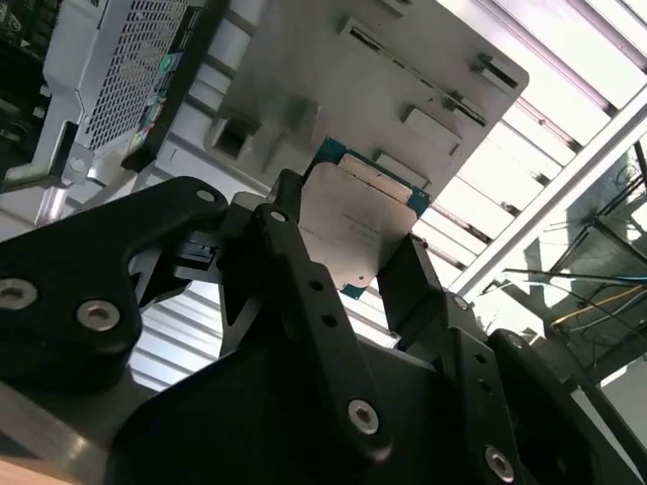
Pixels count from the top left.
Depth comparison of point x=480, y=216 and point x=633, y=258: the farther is point x=633, y=258.
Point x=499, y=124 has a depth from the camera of 364 millimeters.
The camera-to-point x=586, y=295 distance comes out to 1431 millimeters.
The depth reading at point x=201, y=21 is 312 millimeters.
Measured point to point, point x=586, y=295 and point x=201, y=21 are 1580 millimeters apart.
